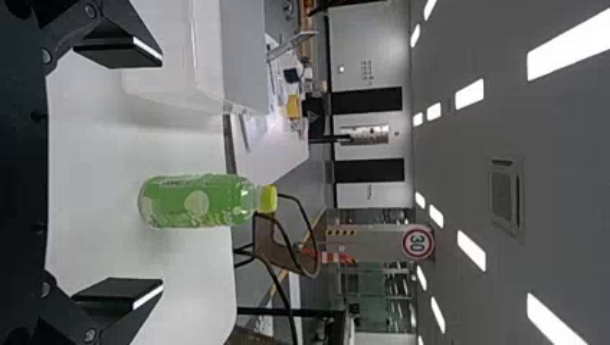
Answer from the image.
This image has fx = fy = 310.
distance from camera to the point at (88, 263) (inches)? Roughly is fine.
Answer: 11in
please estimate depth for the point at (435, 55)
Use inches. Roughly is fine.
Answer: 264in
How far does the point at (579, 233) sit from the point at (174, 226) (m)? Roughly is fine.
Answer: 3.12m
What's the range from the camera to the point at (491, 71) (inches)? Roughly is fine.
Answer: 157in
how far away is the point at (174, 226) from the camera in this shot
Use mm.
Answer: 359mm
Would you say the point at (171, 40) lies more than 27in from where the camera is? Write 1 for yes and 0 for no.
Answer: 0
